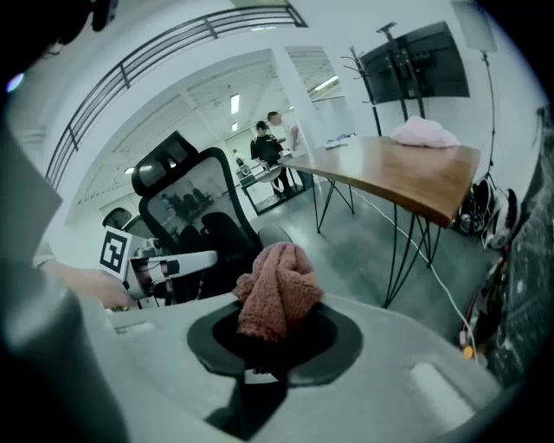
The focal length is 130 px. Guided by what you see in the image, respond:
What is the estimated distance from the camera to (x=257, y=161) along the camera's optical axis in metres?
2.349

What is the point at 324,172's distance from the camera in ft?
1.478

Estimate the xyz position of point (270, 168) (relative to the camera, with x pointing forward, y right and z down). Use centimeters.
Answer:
(208.6, -13.9, -93.9)

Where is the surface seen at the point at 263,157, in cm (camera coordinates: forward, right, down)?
(224.1, -28.0, -122.0)

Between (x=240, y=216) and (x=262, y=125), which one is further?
(x=262, y=125)

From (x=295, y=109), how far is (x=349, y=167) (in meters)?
1.989

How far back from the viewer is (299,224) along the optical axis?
1.511 meters

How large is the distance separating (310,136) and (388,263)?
6.339ft

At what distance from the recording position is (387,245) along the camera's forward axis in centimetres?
83.4

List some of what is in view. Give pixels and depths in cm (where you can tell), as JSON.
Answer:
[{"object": "chair", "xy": [186, 207], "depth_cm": 51.3}, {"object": "cloth", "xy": [278, 291]}]

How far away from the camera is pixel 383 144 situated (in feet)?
1.517

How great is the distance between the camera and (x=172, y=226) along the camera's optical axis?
0.517m

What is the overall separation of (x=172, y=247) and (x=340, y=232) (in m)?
1.258

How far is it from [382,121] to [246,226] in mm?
2069

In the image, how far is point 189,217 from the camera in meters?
0.525

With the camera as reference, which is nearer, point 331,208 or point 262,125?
point 331,208

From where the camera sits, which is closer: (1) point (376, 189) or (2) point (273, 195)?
(1) point (376, 189)

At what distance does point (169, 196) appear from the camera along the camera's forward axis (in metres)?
0.486
